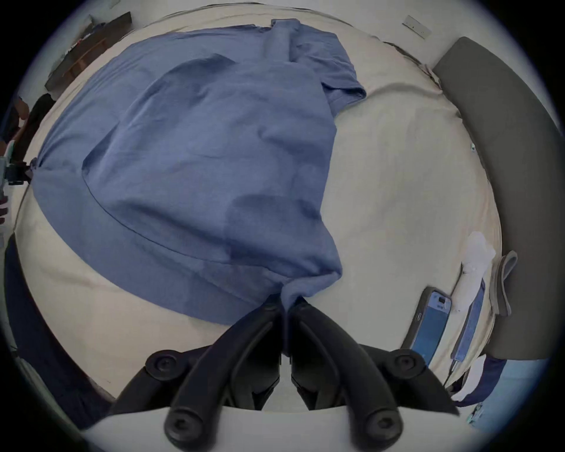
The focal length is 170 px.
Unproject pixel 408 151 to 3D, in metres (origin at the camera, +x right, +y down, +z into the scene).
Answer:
(0.150, -0.090, 0.150)

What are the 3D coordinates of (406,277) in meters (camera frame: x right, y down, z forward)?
(0.114, 0.047, 0.122)

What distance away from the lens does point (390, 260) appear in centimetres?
12.2

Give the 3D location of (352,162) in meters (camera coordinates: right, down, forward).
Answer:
(0.061, -0.055, 0.131)

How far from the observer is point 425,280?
0.126 meters

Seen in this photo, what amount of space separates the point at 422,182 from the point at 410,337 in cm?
17.1

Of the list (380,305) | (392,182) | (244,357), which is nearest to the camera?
(244,357)

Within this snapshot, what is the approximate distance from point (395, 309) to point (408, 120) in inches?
9.89

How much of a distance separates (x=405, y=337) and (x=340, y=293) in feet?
0.347

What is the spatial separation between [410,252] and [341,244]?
7.7 cm

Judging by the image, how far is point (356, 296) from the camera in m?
0.113

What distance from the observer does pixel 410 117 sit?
171mm

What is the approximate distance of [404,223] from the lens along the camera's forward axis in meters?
0.130

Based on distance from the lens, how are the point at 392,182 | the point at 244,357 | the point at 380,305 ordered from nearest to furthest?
the point at 244,357, the point at 380,305, the point at 392,182

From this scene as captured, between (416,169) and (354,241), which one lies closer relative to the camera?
(354,241)

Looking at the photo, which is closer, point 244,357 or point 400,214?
point 244,357

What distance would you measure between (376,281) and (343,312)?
37mm

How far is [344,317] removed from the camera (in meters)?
0.109

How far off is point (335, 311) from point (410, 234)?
0.102 metres

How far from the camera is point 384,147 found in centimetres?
14.2

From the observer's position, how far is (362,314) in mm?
111

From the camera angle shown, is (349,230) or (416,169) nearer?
(349,230)

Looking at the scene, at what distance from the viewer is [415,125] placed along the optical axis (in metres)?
0.169
